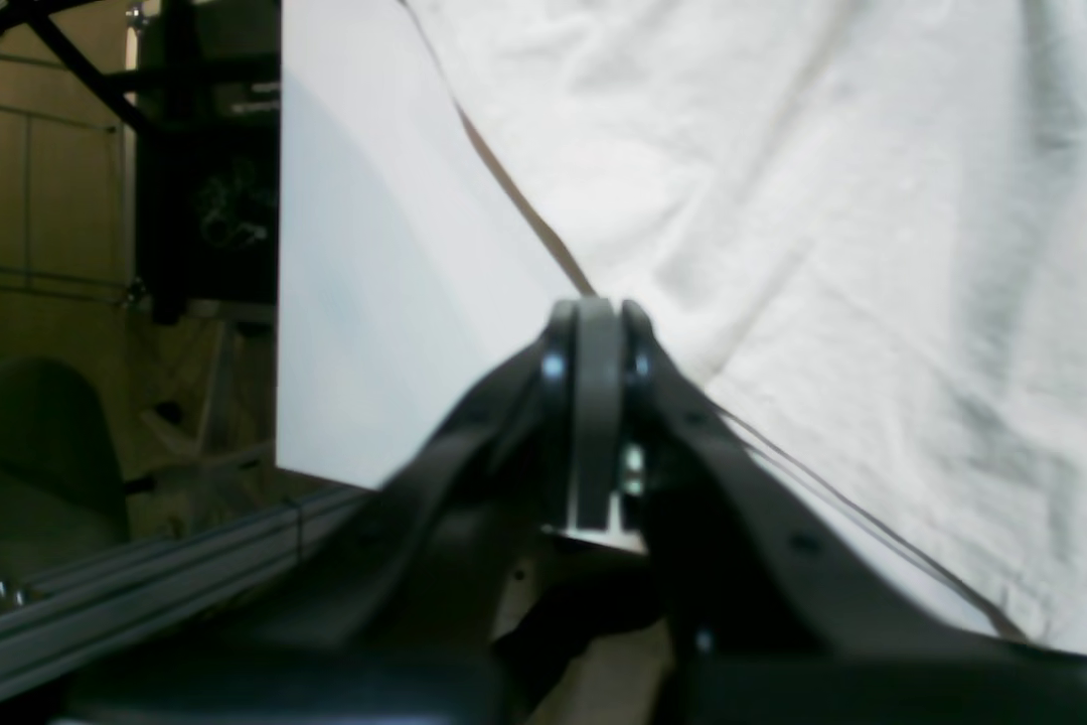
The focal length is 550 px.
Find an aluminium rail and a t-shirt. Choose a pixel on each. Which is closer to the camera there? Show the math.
Aluminium rail: at (134, 594), depth ≈ 42.8 cm
T-shirt: at (837, 253), depth ≈ 17.0 cm
Depths: 17.0 < 42.8
Closer to the camera: t-shirt
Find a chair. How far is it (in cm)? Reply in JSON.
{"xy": [33, 454], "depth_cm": 76.1}
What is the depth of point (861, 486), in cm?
17.3
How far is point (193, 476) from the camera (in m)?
1.15
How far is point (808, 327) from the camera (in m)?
0.17
